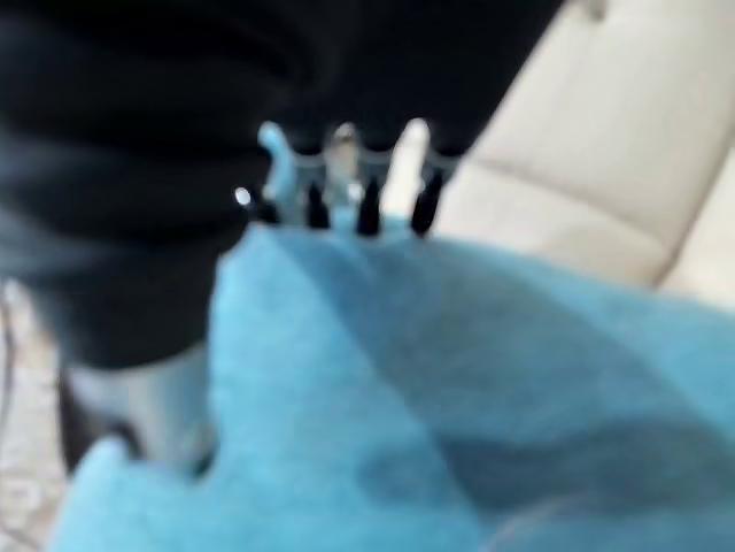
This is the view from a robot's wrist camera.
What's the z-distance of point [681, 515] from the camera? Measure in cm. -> 10.4 centimeters
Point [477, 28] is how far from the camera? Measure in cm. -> 7.0 centimeters
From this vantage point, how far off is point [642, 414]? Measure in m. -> 0.124 meters
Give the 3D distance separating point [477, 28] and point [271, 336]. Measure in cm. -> 10.6 centimeters
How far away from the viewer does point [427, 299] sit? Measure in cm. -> 14.6 centimeters
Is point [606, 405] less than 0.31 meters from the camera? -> yes
